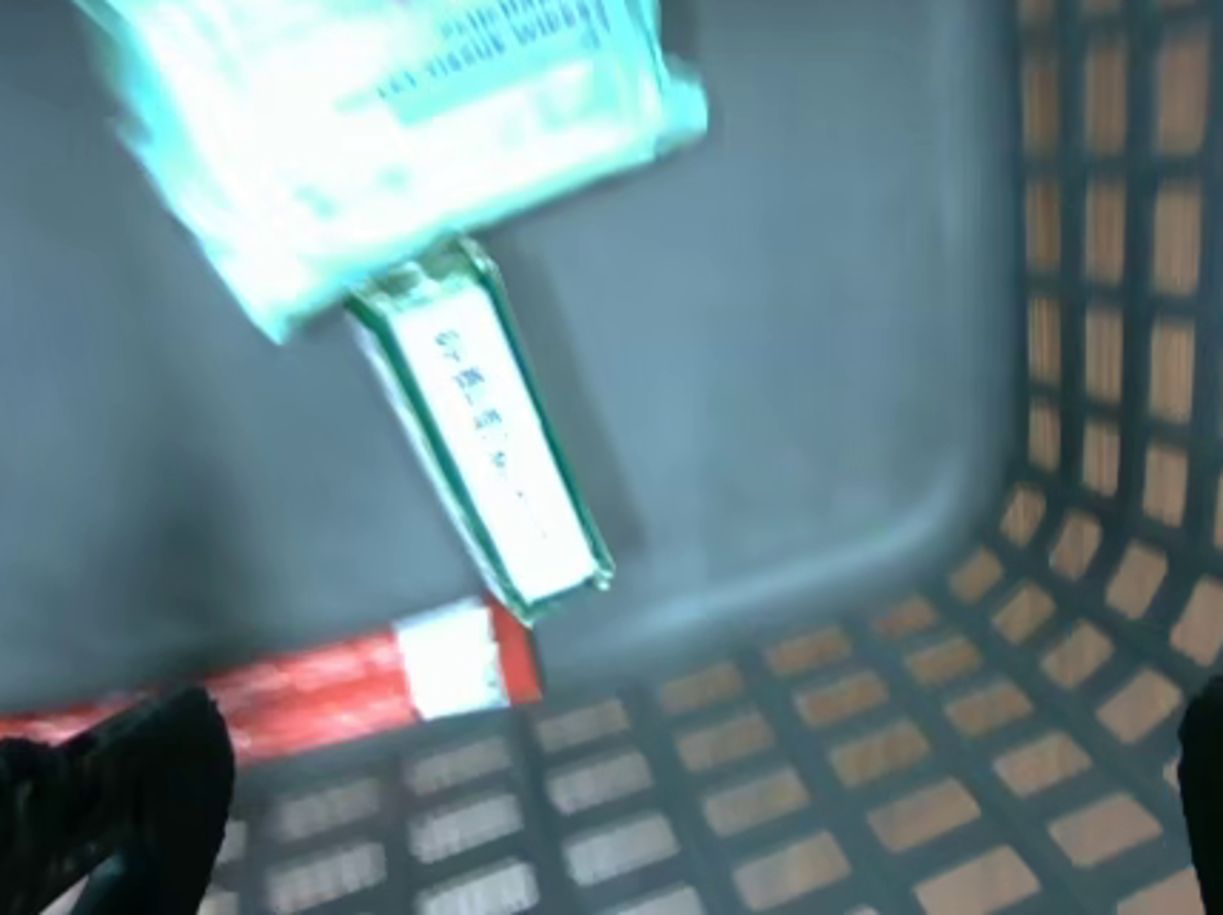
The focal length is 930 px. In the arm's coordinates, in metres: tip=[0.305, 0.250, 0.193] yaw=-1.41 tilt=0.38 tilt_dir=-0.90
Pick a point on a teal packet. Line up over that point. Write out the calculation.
Teal packet: at (437, 332)
Spot straight below the gripper: (504, 370)
Error right in the image ≈ -0.016 m
Error up in the image ≈ 0.011 m
Image right, in the arm's axes = (cos(yaw), sin(yaw)) = (cos(-1.41), sin(-1.41)) = (0.160, -0.987)
Image up, in the arm's axes = (-sin(yaw), cos(yaw)) = (0.987, 0.160)
Move = error right × image right + error up × image up = -0.016 × (0.160, -0.987) + 0.011 × (0.987, 0.160) = (0.008, 0.018) m
New position = tip + move = (0.305, 0.250) + (0.008, 0.018) = (0.313, 0.268) m
Distance to move = √(0.008² + 0.018²) = 0.01970 m
Lined up already (within 0.02 m)? 0.01970 < 0.02, so yes
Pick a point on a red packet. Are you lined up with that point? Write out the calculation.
Red packet: at (437, 668)
Spot straight below the gripper: (504, 370)
Error right in the image ≈ -0.022 m
Error up in the image ≈ -0.090 m
Image right, in the arm's axes = (cos(yaw), sin(yaw)) = (cos(-1.41), sin(-1.41)) = (0.160, -0.987)
Image up, in the arm's axes = (-sin(yaw), cos(yaw)) = (0.987, 0.160)
Move = error right × image right + error up × image up = -0.022 × (0.160, -0.987) + (-0.090) × (0.987, 0.160) = (-0.092, 0.007) m
New position = tip + move = (0.305, 0.250) + (-0.092, 0.007) = (0.213, 0.257) m
Distance to move = √((-0.092)² + 0.007²) = 0.092 m
Lined up (within 0.02 m)? 0.092 ≥ 0.02, so no
